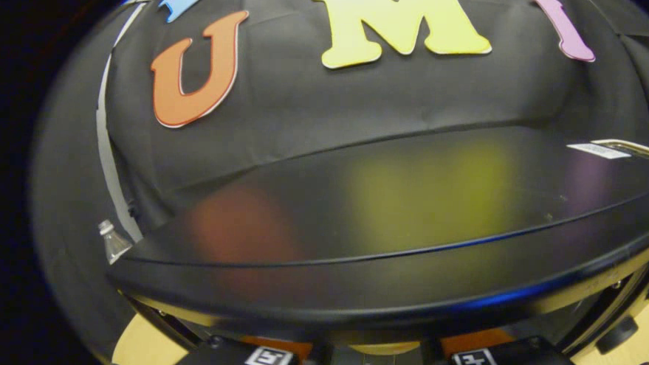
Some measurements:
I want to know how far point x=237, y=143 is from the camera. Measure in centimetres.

44.9 cm

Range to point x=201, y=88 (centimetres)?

45.6 cm

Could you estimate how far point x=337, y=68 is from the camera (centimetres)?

39.9 cm

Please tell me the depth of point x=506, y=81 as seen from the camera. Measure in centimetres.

32.7 cm

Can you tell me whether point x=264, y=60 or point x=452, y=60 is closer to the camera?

Point x=452, y=60

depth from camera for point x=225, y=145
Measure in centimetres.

45.5 cm

